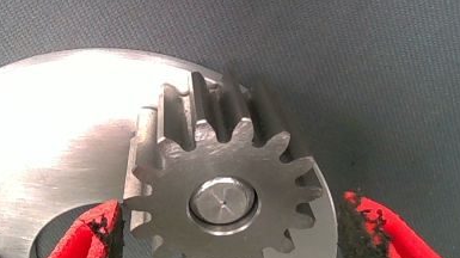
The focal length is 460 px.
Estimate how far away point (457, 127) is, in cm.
13.5
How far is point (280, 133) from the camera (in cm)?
8.7
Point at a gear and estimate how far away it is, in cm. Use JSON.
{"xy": [224, 196], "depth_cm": 9.5}
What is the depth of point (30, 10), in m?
0.113
